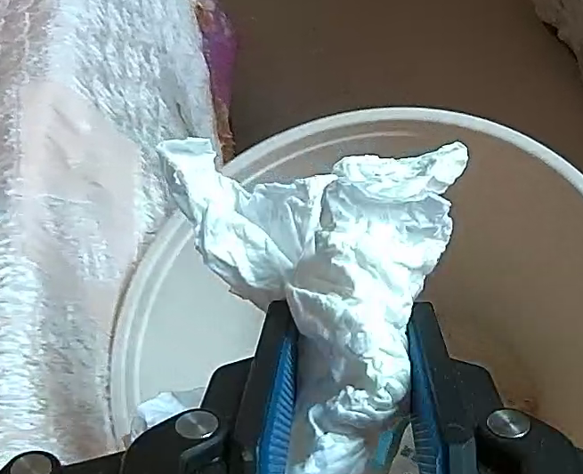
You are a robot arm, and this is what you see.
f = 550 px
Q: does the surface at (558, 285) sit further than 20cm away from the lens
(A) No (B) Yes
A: (B)
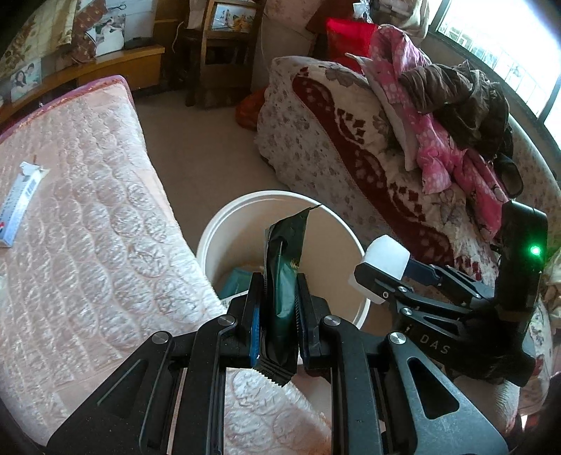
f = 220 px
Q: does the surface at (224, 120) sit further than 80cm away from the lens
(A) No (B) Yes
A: (B)
